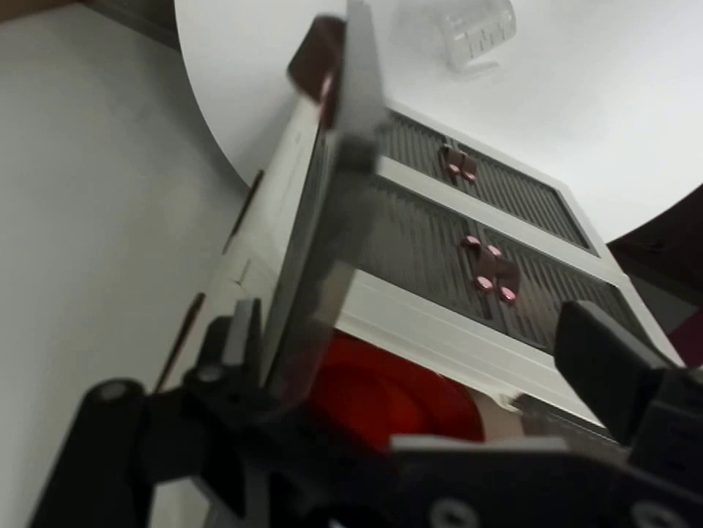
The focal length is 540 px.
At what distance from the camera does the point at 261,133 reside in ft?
2.990

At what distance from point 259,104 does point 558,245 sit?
51.6 centimetres

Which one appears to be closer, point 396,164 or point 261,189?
point 261,189

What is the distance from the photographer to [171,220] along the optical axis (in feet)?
2.806

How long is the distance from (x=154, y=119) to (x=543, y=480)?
1.132m

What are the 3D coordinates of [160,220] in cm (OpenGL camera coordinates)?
(-30.7, 7.0, -84.2)

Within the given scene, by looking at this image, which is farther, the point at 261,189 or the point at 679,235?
the point at 679,235

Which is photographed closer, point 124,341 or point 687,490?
point 687,490

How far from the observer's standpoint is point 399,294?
442mm

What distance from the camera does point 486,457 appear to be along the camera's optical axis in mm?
97

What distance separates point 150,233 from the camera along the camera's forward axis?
80.6cm

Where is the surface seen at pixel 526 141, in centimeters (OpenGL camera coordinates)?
(27.5, 19.5, -87.9)

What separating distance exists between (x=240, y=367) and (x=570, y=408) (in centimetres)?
37.4

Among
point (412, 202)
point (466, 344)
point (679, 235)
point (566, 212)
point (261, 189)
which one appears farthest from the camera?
point (679, 235)

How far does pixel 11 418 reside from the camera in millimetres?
505

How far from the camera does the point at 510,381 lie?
1.376 ft

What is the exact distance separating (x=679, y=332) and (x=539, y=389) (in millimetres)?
820

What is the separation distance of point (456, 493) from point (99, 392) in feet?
0.226

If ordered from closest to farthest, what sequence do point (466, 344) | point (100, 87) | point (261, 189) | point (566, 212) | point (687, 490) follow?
point (687, 490)
point (466, 344)
point (261, 189)
point (566, 212)
point (100, 87)

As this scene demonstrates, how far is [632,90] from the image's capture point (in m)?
0.830

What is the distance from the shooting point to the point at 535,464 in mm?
96

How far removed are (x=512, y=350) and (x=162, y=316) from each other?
1.486ft

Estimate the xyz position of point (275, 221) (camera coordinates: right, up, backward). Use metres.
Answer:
(-0.064, 0.036, -0.451)
